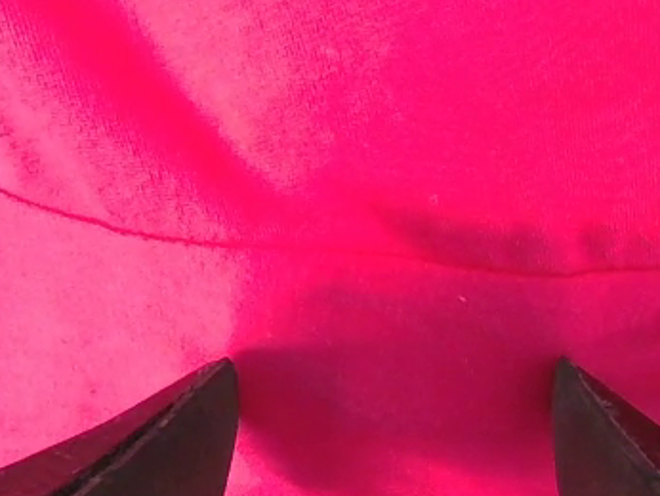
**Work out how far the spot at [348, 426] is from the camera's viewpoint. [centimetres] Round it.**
15 cm.

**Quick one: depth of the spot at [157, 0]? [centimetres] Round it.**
Maybe 13 cm.

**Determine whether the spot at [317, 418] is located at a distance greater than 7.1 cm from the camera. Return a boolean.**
true

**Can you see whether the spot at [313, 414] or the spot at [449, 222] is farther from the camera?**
The spot at [313, 414] sits farther back.

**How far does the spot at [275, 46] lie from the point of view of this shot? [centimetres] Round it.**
Somewhere near 13 cm.

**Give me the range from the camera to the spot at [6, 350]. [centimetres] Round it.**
16 cm or so.

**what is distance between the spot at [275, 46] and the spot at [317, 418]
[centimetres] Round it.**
~7 cm

